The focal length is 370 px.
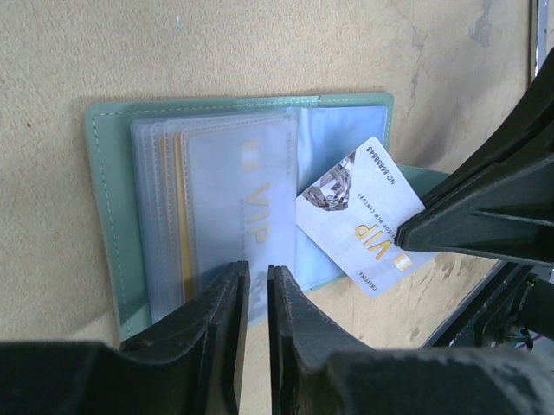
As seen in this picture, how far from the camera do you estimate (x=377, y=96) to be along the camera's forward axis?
0.667 feet

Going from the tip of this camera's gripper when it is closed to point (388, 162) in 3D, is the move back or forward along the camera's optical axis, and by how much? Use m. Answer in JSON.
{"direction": "forward", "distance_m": 0.027}

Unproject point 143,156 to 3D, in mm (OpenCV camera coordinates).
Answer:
(-44, -17, 123)

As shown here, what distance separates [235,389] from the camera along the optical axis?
0.366ft

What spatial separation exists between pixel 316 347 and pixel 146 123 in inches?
3.56

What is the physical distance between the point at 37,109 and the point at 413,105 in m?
0.200

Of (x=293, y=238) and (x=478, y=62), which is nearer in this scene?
(x=293, y=238)

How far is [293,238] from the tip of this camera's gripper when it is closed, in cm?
3.1

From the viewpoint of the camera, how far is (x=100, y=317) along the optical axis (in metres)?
0.141

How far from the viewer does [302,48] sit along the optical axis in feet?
0.550

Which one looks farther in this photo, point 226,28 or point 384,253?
point 384,253

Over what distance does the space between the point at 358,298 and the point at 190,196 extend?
0.161 meters

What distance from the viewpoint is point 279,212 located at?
0.531ft

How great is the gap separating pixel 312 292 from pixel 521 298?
343mm

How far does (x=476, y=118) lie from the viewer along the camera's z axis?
0.288 metres

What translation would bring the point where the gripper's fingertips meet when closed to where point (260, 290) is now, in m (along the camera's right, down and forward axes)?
(0.000, 0.012, 0.019)

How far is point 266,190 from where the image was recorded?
0.154m

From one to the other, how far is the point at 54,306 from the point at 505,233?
20.7cm

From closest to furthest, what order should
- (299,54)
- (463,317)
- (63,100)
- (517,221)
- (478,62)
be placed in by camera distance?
1. (63,100)
2. (299,54)
3. (517,221)
4. (478,62)
5. (463,317)

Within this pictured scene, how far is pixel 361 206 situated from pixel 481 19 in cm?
17.7

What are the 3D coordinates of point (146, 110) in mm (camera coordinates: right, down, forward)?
(-45, -34, 129)

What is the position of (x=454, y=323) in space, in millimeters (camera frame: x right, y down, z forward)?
(180, 118, 376)

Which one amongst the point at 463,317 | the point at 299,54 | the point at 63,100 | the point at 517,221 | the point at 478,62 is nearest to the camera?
the point at 63,100

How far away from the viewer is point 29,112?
111 mm

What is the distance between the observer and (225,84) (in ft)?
0.488

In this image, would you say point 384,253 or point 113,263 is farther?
point 384,253

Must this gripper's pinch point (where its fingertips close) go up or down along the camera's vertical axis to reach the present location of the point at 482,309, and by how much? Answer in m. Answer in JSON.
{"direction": "down", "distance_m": 0.084}
